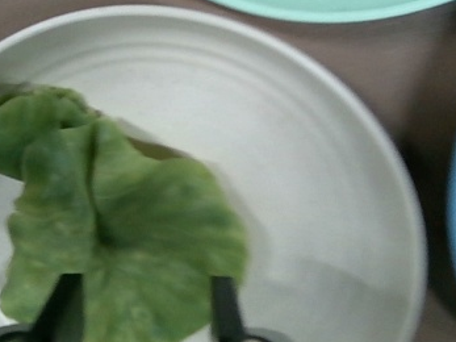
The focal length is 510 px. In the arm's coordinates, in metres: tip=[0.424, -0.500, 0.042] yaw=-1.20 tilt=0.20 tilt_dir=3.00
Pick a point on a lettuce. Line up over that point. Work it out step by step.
Lettuce: at (108, 212)
Spot straight below the gripper: (157, 273)
Gap right in the picture ≈ -0.017 m
Gap up in the picture ≈ 0.026 m
Picture right, in the arm's axes = (cos(yaw), sin(yaw)) = (cos(-1.20), sin(-1.20)) = (0.362, -0.932)
Picture up, in the arm's axes = (-sin(yaw), cos(yaw)) = (0.932, 0.362)
Move = gap right × picture right + gap up × picture up = -0.017 × (0.362, -0.932) + 0.026 × (0.932, 0.362) = (0.018, 0.025) m
New position = tip + move = (0.424, -0.500) + (0.018, 0.025) = (0.442, -0.475) m
Distance to move = √(0.018² + 0.025²) = 0.031 m
Lined up before the move (within 0.02 m)? 0.031 ≥ 0.02, so no
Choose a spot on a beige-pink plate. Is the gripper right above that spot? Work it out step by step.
Beige-pink plate: at (319, 162)
Spot straight below the gripper: (157, 273)
Gap right in the picture ≈ 0.058 m
Gap up in the picture ≈ 0.044 m
Picture right, in the arm's axes = (cos(yaw), sin(yaw)) = (cos(-1.20), sin(-1.20)) = (0.362, -0.932)
Picture up, in the arm's axes = (-sin(yaw), cos(yaw)) = (0.932, 0.362)
Move = gap right × picture right + gap up × picture up = 0.058 × (0.362, -0.932) + 0.044 × (0.932, 0.362) = (0.062, -0.038) m
New position = tip + move = (0.424, -0.500) + (0.062, -0.038) = (0.486, -0.538) m
Distance to move = √(0.062² + (-0.038)²) = 0.073 m
Lined up (within 0.02 m)? 0.073 ≥ 0.02, so no
